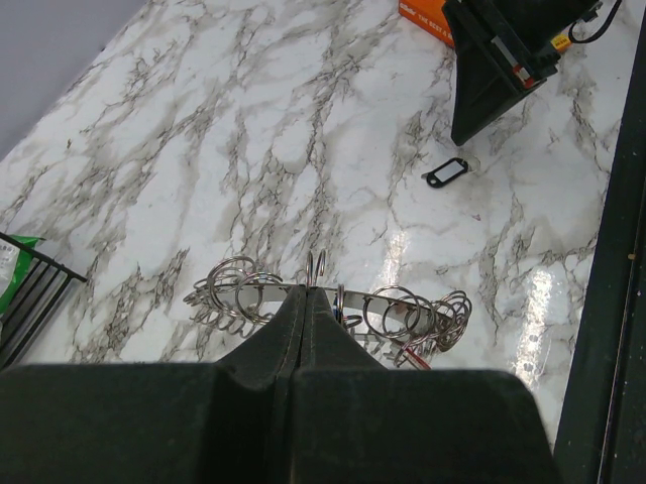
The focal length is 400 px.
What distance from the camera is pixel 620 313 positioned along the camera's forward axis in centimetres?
33.9

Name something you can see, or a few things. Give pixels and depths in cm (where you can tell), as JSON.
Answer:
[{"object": "flat orange packet", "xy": [422, 14]}, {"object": "curved metal keyring bar", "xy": [389, 303]}, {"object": "black key tag", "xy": [445, 172], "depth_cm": 42.0}]

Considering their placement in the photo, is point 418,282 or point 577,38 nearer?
point 418,282

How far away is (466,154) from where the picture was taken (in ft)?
1.405

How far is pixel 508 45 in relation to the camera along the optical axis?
0.997 ft

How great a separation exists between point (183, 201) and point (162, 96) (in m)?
0.187

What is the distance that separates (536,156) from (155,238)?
1.380 feet

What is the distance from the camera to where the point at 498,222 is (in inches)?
15.29

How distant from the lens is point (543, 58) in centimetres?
31.1

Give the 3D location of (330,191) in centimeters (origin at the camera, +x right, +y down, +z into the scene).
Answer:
(0.5, -6.1, 43.1)

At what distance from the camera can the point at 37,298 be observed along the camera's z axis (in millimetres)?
402

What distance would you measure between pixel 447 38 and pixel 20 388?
56.9 centimetres

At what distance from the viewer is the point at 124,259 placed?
0.428 meters

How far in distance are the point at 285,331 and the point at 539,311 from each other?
319 millimetres

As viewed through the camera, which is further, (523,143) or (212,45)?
(212,45)

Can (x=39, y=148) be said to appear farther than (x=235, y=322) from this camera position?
Yes

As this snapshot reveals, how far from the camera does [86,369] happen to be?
34mm

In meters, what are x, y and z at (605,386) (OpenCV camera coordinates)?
(0.226, 0.113, 0.316)
